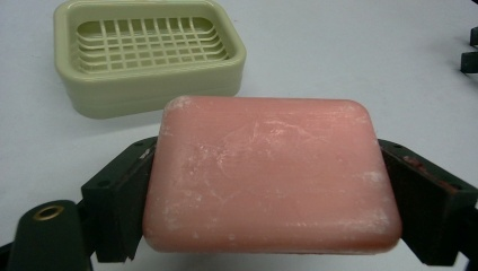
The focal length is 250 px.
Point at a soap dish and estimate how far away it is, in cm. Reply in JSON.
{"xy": [147, 52], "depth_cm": 18.1}
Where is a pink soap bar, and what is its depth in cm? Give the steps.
Location: (270, 183)
Opposite edges: (152, 173), (386, 176)
Size in the image = √((386 - 152)² + (176 - 173)²) = 234 px
True size ≈ 7.1 cm
Depth = focal length × true size / size in the image = 250 × 7.1 / 234 = 7.6 cm
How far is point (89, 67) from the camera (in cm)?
16.2
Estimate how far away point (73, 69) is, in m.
0.142
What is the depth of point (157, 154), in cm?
7.7
